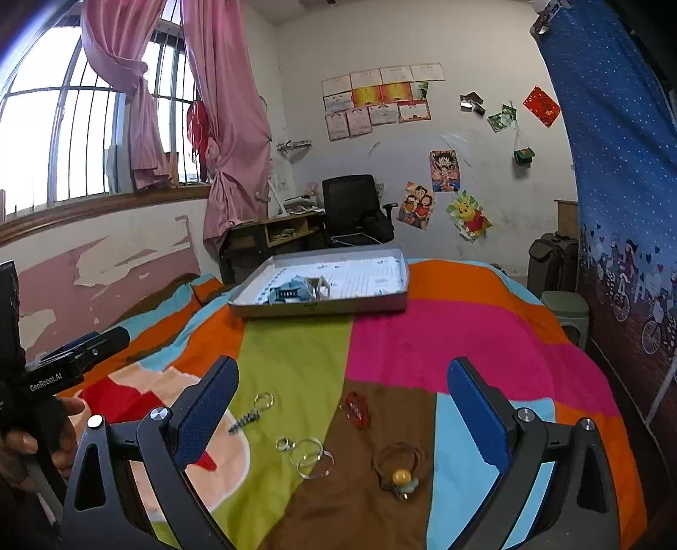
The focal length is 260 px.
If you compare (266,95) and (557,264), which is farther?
(266,95)

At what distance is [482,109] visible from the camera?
157.3 cm

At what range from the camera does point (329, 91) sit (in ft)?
6.314

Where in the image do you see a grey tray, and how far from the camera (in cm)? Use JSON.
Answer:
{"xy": [322, 311], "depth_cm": 42.9}

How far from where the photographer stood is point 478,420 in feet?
0.241

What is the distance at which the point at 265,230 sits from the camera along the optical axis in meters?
1.300

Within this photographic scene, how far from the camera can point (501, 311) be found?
14.53 inches

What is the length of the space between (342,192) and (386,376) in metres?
1.885

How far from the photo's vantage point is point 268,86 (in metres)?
1.847

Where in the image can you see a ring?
[264, 401]

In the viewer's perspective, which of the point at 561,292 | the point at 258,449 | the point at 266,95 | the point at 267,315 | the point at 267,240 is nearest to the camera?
the point at 258,449

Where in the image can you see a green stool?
(565,307)

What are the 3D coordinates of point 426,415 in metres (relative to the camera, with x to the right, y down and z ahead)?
(0.104, 0.157, 0.274)

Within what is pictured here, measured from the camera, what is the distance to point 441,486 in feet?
0.587

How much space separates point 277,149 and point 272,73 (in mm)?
918

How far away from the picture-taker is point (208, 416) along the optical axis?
7.6 cm

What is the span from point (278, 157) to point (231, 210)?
0.979 metres

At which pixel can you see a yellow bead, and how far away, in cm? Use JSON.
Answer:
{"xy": [402, 477], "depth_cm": 18.7}

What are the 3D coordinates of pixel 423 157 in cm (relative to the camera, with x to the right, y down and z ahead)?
(69.2, -106.7, 190.3)

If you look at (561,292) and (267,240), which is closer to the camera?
(561,292)

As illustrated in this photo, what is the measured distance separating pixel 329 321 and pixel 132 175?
1.172 metres
